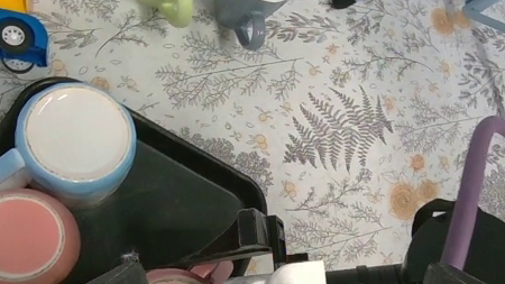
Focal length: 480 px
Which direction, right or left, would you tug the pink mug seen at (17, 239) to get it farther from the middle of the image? left
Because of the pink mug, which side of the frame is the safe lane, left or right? right
